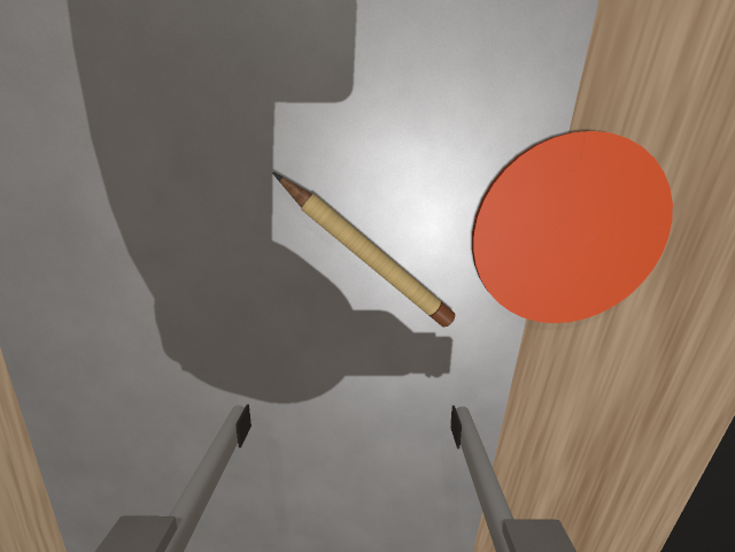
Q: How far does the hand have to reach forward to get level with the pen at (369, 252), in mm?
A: 23 millimeters
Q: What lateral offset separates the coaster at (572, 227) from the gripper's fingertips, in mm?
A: 108 millimeters to the right
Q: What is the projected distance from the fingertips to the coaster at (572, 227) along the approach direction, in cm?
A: 2.8 centimeters
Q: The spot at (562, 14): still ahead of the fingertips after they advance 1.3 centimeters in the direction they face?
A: yes
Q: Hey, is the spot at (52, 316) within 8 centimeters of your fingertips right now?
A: no
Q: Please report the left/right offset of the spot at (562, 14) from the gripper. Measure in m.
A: 0.089 meters to the right
